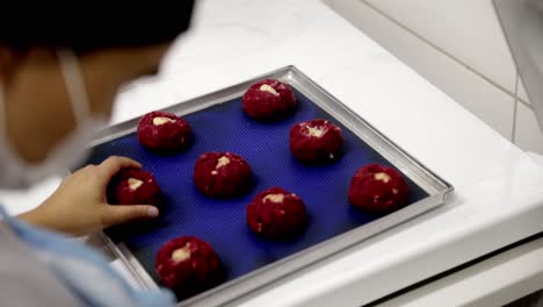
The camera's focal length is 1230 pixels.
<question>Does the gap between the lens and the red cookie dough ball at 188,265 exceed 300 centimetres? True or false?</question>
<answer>False</answer>
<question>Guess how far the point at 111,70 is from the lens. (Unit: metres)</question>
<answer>Roughly 1.04 metres</answer>
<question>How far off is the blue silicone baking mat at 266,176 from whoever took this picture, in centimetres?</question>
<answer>Roughly 147 centimetres</answer>
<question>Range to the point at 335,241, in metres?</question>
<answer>Roughly 1.36 metres</answer>
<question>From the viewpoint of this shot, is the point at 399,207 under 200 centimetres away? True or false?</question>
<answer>True</answer>
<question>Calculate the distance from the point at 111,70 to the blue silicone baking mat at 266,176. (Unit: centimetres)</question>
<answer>Roughly 46 centimetres</answer>
